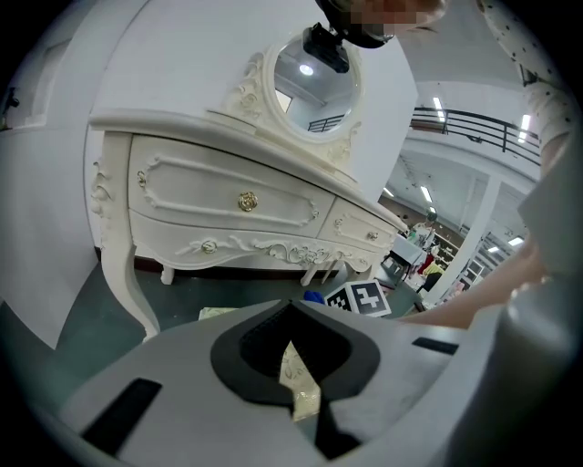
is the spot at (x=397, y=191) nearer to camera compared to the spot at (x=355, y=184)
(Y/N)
N

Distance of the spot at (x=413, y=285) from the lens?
Around 211 cm

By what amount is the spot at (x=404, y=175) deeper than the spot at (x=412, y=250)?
Around 170 cm

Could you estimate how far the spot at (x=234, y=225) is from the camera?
Around 23 cm

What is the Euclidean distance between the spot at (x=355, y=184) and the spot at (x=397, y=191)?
Around 539 cm

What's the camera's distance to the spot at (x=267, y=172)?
Around 21 cm

